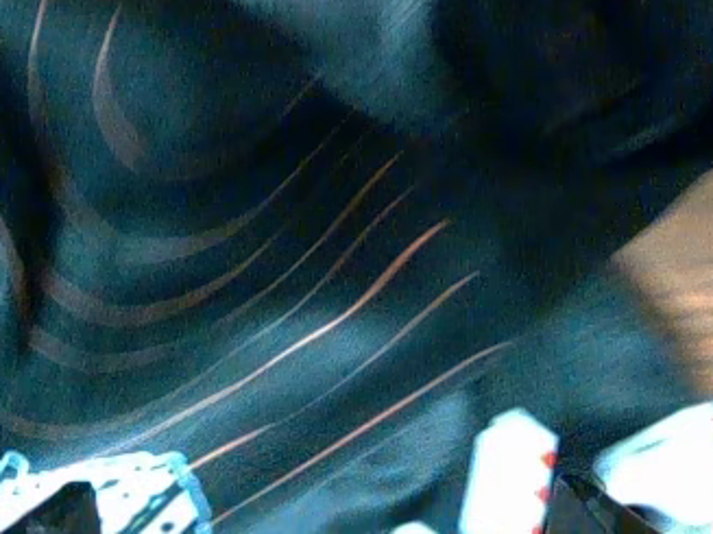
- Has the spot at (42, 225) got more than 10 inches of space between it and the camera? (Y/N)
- N
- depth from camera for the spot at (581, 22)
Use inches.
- 5.5 inches, roughly.
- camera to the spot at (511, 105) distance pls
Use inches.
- 5.6 inches.
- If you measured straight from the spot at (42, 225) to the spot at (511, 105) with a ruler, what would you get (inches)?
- That's roughly 4.1 inches.
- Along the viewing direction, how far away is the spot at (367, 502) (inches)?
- About 6.2 inches.
